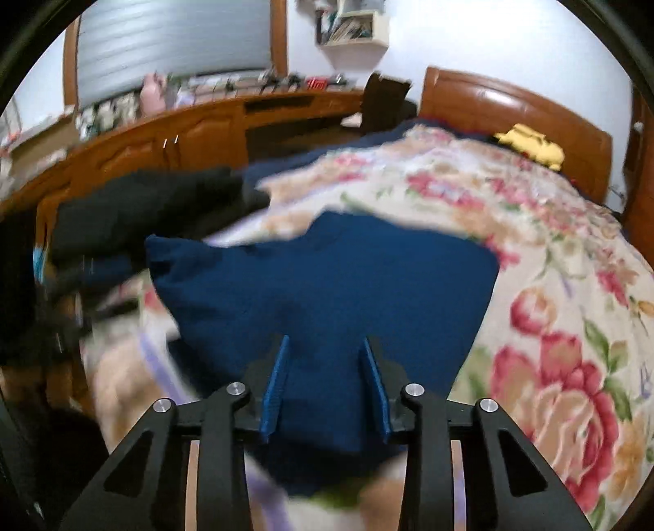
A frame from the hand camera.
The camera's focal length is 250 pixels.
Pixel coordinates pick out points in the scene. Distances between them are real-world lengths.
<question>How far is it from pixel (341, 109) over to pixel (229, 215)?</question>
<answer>1479 mm</answer>
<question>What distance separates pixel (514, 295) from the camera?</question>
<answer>290 mm</answer>
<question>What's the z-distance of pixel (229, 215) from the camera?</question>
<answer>352 mm</answer>
